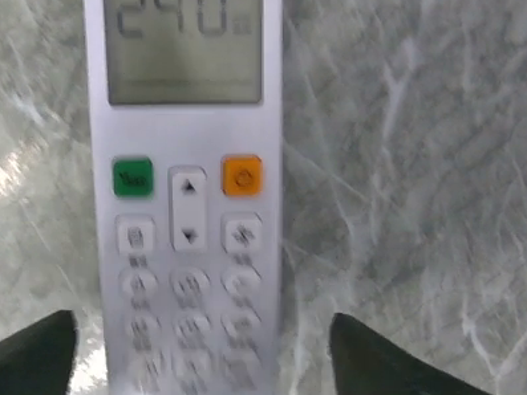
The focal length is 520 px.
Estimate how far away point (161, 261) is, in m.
0.132
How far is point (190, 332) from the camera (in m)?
0.137
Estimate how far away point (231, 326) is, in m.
0.137
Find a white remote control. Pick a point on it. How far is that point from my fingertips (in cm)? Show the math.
Where the fingertips would meet: at (201, 325), depth ≈ 14.9 cm
White remote control: at (185, 31), depth ≈ 12.3 cm
Forward = object depth - fingertip depth = 12.3 - 14.9 = -2.6 cm
Right of the fingertips ≈ -0.3 cm
Down from the fingertips ≈ -7.3 cm
Straight-line distance = √(forward² + right² + down²) = √((-2.6)² + (-0.3)² + (-7.3)²) = 7.8 cm
